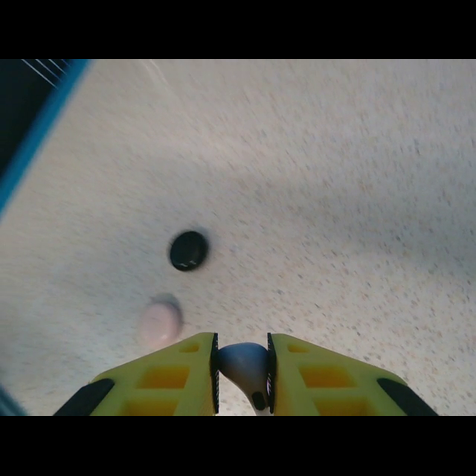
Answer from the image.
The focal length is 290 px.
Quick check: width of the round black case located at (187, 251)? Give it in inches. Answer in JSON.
{"answer_in": 1.8}
